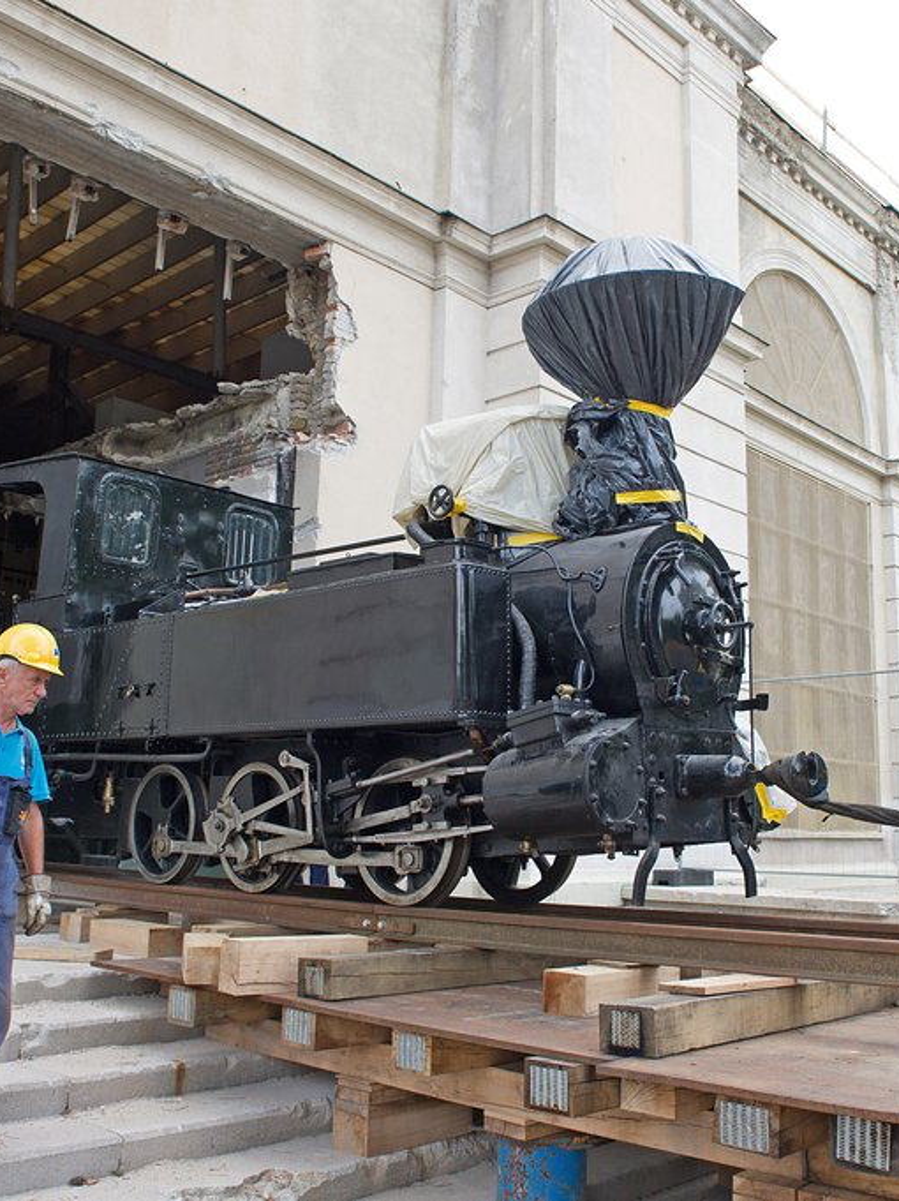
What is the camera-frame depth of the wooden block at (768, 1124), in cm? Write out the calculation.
Opposite edges: (714, 1110), (821, 1132)
Actual span across the line of sight ≈ 29.9 cm
Span in pixels = sqrt((821 - 714)^2 + (1132 - 1110)^2) = 109 px
Focal length ≈ 1260 px
Distance from the camera = focal length * actual span / span in pixels = 1260 * 29.9 / 109 = 345.6 cm
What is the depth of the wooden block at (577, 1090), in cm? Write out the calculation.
Opposite edges: (523, 1082), (619, 1096)
Actual span across the line of sight ≈ 28.8 cm
Span in pixels = sqrt((619 - 523)^2 + (1096 - 1082)^2) = 97 px
Distance from the camera = focal length * actual span / span in pixels = 1260 * 28.8 / 97 = 374.1 cm
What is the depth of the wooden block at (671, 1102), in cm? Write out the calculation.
Opposite edges: (619, 1094), (713, 1109)
Actual span across the line of sight ≈ 27.7 cm
Span in pixels = sqrt((713 - 619)^2 + (1109 - 1094)^2) = 95 px
Distance from the camera = focal length * actual span / span in pixels = 1260 * 27.7 / 95 = 367.4 cm
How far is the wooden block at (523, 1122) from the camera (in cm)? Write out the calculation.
Opposite edges: (482, 1120), (561, 1129)
Actual span across the line of sight ≈ 26.5 cm
Span in pixels = sqrt((561 - 482)^2 + (1129 - 1120)^2) = 80 px
Distance from the camera = focal length * actual span / span in pixels = 1260 * 26.5 / 80 = 417.4 cm
